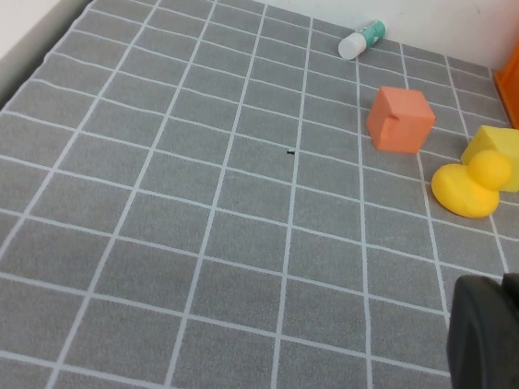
Query: A graduated filter darkens the photo progressively toward its top edge. Which of the yellow duck or the orange cube near <399, 122> gets darkened more?
Result: the orange cube
Query: If a robot misplaced the orange cube near <399, 122> onto the yellow cube near <506, 140>'s location, which direction in the image fixes it, left or right?
Result: left
Query: If this image were rotated a full 360 degrees, on which side of the yellow cube near <506, 140> would the orange cube near <399, 122> be, right or left?
Result: left
Query: Rotate the picture 90 degrees clockwise: which edge, top or bottom, is the yellow duck now closer to?
Result: bottom
Query: In pixel coordinates where y counts downward from the top row, which of the orange cube near <399, 122> or the yellow duck has the smaller y value?
Result: the orange cube
